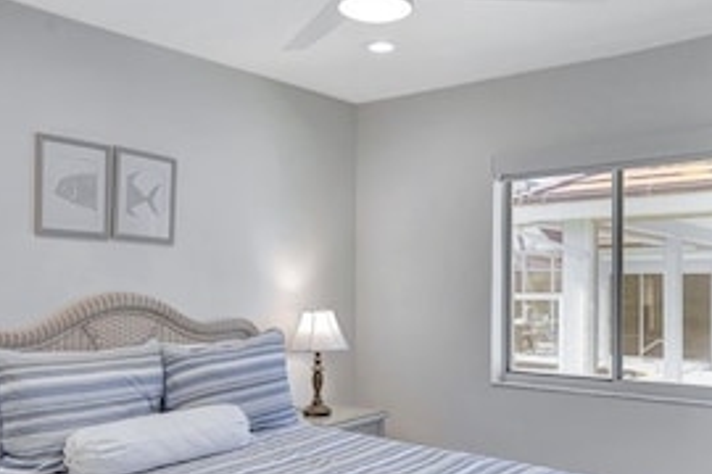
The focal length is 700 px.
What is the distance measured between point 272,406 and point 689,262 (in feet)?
6.92

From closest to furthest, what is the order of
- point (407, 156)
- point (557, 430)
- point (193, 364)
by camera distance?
point (193, 364) → point (557, 430) → point (407, 156)

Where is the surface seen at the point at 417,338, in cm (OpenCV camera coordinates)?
(37, 62, 416)

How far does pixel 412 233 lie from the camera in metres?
4.24

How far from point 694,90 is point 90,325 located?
9.56 ft

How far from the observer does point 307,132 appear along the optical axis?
13.8 ft

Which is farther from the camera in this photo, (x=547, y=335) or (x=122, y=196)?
(x=547, y=335)

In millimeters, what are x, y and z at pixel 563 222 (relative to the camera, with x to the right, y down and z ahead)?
(1124, -60, 3830)

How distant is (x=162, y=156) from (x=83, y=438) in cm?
151

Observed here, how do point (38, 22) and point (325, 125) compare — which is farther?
point (325, 125)

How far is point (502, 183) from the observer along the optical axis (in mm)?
3962

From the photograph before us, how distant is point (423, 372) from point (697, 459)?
1.54 m

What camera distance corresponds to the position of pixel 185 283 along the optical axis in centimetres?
349

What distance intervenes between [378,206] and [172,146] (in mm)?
1413

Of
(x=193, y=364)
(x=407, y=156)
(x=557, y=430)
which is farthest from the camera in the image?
(x=407, y=156)

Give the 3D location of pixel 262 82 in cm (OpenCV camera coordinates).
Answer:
(-51, -82, 397)

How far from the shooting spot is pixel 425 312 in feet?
13.6

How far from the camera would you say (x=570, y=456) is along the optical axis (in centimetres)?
352

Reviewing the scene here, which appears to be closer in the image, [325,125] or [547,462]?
[547,462]

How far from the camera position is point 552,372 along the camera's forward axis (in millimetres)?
3787

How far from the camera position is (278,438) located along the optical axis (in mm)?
2914

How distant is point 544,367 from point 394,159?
1533mm

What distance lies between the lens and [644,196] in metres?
3.53
